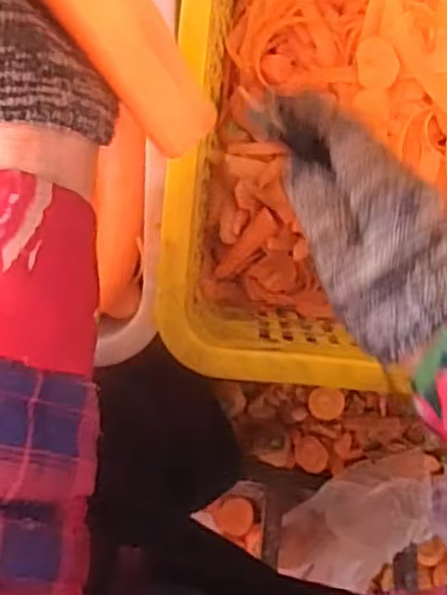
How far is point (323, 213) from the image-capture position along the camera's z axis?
1.003 ft

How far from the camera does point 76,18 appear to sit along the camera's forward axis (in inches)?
10.88

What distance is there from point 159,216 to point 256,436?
1.232ft

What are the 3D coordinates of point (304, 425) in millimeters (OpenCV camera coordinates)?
(90, 129, 736)

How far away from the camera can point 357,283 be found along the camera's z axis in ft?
0.984

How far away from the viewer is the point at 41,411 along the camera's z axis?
0.896 ft

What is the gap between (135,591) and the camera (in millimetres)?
342

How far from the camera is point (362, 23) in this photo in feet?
1.692

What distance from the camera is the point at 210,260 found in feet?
1.857

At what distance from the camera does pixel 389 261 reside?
0.966 ft

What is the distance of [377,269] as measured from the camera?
0.972 feet

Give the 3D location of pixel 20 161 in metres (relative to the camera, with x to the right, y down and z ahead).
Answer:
(-0.082, -0.058, 0.276)

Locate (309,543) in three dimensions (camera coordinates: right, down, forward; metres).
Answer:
(0.093, 0.246, 0.734)

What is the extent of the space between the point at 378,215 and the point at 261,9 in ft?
1.008
